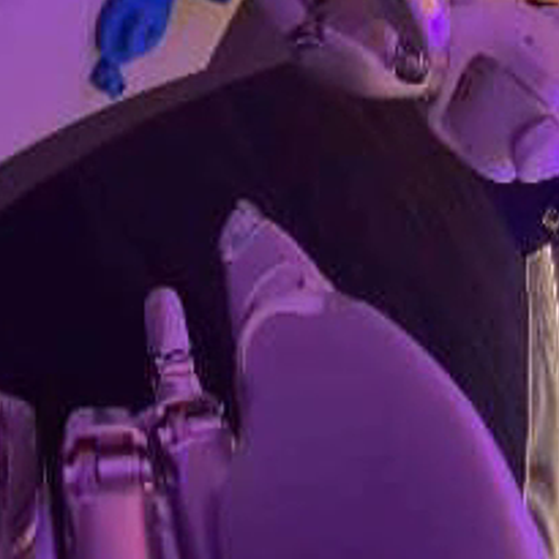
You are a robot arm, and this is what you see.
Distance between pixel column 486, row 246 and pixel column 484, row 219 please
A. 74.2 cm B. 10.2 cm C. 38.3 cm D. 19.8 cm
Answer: D. 19.8 cm
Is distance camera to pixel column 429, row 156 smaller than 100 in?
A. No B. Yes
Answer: B. Yes
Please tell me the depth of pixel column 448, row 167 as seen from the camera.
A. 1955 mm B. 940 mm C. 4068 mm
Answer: A. 1955 mm
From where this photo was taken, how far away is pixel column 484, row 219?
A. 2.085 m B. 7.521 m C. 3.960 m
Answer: A. 2.085 m
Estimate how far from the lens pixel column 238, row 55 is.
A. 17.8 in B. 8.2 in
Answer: A. 17.8 in
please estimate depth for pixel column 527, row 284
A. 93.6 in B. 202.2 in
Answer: A. 93.6 in
